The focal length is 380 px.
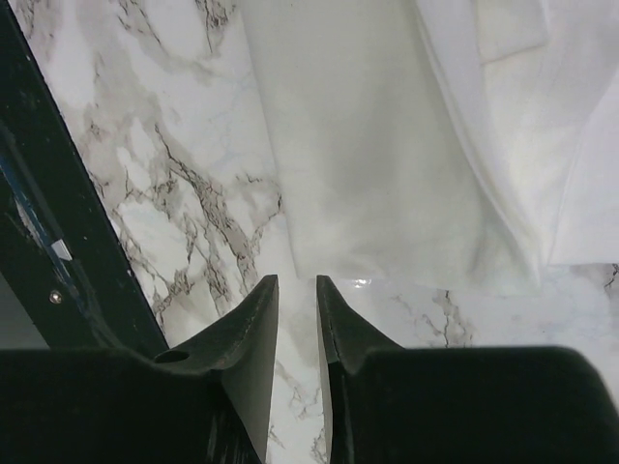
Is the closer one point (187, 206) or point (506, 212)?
point (506, 212)

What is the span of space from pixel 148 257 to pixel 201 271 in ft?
0.128

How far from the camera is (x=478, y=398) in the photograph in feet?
0.103

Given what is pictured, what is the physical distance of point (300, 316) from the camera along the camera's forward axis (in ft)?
0.765

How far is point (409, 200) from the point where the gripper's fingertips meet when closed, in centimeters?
6.5

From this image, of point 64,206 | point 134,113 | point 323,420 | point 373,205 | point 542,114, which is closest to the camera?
point 542,114

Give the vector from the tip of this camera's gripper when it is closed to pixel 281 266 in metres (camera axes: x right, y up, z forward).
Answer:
(-0.011, 0.001, 0.071)

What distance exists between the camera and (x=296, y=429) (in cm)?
28.3

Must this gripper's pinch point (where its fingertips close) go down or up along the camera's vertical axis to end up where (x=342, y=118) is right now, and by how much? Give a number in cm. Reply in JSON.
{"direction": "up", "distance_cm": 7.1}

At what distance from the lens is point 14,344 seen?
0.338 meters

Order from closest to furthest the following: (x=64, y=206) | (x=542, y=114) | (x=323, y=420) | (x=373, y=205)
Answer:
(x=542, y=114) < (x=373, y=205) < (x=64, y=206) < (x=323, y=420)

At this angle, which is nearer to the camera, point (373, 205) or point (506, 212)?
point (506, 212)

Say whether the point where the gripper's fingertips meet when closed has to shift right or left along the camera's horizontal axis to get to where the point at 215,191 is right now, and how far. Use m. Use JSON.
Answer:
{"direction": "left", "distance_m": 0.048}

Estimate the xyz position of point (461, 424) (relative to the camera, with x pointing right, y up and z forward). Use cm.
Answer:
(1.2, -1.5, 3.0)

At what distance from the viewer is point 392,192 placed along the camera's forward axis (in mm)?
174

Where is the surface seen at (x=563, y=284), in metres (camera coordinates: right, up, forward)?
(0.120, -0.024, 0.180)

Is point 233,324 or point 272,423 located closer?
point 233,324

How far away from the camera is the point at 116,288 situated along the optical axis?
26.9 cm

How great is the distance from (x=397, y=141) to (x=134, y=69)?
137mm

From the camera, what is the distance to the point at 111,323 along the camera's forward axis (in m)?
0.287

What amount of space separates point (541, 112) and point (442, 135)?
0.036 metres

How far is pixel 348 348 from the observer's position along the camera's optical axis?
3.11 inches

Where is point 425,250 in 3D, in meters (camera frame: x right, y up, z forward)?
(0.053, -0.008, 0.179)

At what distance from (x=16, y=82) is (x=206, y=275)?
0.506ft

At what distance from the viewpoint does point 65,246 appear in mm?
265

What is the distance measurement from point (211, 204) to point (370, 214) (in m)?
0.091

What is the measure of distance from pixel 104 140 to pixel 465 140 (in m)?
0.192
